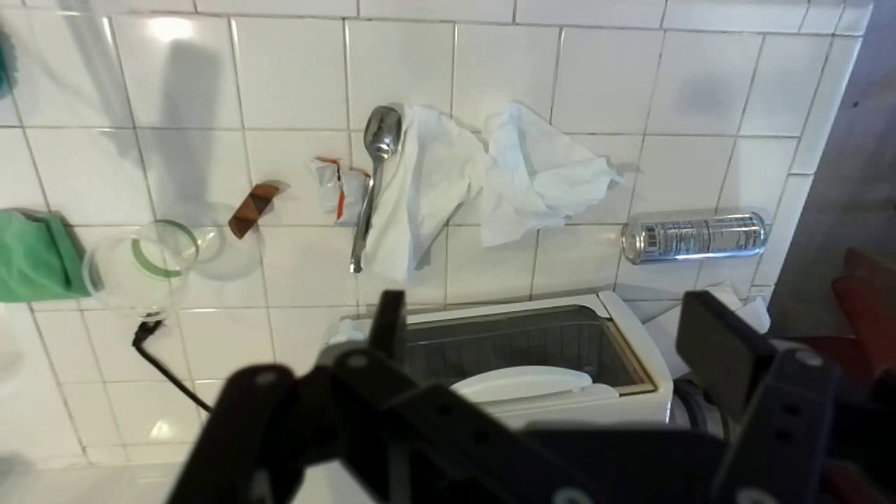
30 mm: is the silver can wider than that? Yes.
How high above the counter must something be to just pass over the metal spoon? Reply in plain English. It reaches 18 mm.
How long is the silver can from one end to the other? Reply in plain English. It's about 173 mm long.
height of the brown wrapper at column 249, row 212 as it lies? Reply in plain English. It's 26 mm tall.
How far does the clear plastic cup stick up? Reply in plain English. It's 49 mm tall.
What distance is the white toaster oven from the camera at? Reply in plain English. Estimated at 611 mm.
